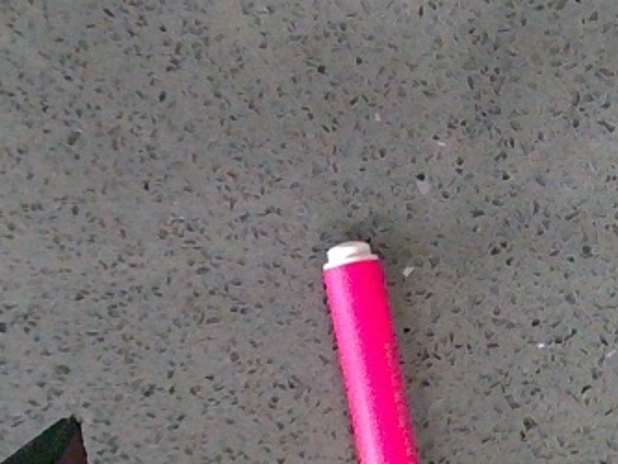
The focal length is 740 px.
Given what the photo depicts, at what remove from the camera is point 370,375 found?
0.19 metres

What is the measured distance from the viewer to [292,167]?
0.21m

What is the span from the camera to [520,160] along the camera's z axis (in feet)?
0.66

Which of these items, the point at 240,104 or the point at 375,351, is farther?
the point at 240,104

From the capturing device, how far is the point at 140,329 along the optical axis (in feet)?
0.71

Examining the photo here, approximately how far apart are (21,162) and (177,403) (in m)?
0.09

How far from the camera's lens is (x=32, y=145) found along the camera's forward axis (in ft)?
0.76

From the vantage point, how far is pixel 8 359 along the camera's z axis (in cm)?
22.3

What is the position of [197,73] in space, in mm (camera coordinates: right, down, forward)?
(-33, -47, 222)

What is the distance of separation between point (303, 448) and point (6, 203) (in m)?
0.12

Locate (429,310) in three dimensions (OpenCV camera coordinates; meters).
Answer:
(0.033, 0.022, 0.201)

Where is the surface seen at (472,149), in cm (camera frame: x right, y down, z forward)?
(4.5, -2.3, 20.4)

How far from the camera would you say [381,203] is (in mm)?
207

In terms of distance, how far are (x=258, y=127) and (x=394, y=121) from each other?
1.54 inches

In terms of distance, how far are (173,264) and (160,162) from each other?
0.101 feet

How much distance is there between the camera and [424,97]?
20.9cm

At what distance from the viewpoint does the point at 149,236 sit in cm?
21.9

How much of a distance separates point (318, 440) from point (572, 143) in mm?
107

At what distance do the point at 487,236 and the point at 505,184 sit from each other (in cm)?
1.5

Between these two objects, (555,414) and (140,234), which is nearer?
(555,414)

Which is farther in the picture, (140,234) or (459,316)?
(140,234)
